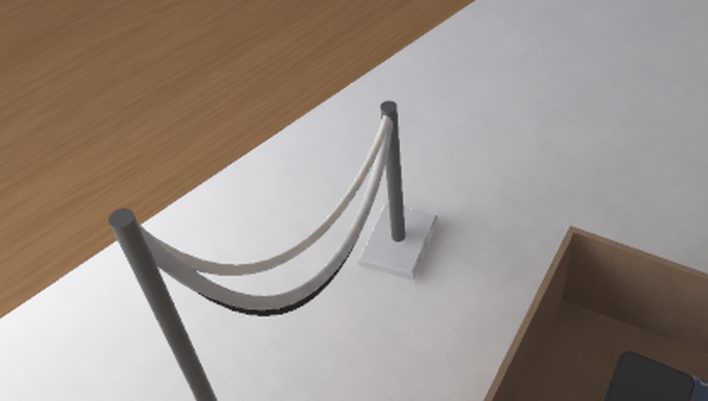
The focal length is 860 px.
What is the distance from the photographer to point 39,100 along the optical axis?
7.299 feet

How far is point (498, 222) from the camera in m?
1.00

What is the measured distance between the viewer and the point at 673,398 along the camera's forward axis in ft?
2.43

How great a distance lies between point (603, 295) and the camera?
0.88 meters

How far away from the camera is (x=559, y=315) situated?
0.91m

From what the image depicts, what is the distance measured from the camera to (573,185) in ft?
3.37

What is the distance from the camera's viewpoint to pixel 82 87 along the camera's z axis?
2246 mm

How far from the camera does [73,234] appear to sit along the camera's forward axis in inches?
76.09

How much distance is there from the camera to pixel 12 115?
219.6 cm
